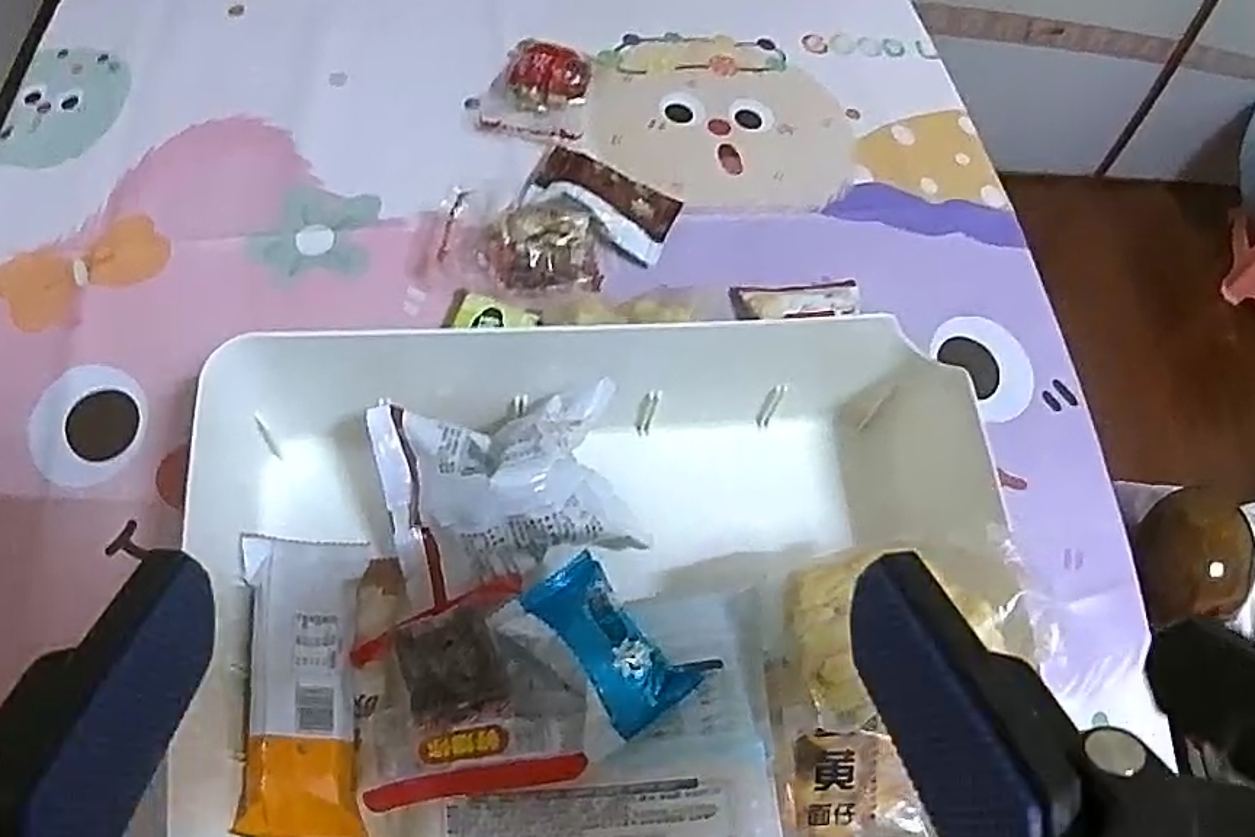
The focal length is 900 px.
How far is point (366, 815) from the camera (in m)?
0.305
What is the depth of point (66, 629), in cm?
35.1
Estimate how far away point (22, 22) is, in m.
1.407
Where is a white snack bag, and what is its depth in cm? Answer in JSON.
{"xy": [474, 503], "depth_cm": 33.6}
